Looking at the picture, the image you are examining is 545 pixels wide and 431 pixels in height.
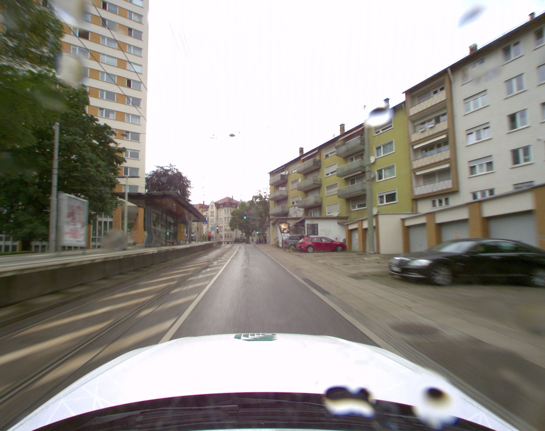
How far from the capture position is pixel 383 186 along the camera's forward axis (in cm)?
3067

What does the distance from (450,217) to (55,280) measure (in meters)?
19.2

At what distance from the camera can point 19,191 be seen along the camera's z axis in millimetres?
18338

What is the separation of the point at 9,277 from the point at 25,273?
1.25 ft

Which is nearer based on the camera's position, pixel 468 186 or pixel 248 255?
pixel 248 255

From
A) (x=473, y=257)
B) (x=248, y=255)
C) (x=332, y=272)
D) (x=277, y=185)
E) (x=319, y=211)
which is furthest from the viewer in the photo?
(x=277, y=185)

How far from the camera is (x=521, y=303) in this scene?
19.4 feet

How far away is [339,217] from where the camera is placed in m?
34.5

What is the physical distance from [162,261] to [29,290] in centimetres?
871

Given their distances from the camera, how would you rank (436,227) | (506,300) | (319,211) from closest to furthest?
(506,300)
(436,227)
(319,211)

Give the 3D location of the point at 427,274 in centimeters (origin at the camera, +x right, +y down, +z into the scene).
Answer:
(467, 177, 810)

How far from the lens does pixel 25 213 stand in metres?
18.7

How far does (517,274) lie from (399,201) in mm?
21717

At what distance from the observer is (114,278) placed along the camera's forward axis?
8114 millimetres

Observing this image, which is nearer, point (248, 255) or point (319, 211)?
point (248, 255)

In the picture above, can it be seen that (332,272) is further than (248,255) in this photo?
No

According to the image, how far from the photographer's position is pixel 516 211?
12.7 metres

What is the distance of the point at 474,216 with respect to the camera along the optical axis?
14528mm

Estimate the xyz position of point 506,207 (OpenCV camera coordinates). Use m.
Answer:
(10.85, -0.32, 13.05)

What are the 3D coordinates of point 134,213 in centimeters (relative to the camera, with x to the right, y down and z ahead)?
(-2397, -35, 4264)

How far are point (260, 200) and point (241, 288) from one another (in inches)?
2059

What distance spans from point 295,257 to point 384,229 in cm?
772

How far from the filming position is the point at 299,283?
8331 millimetres
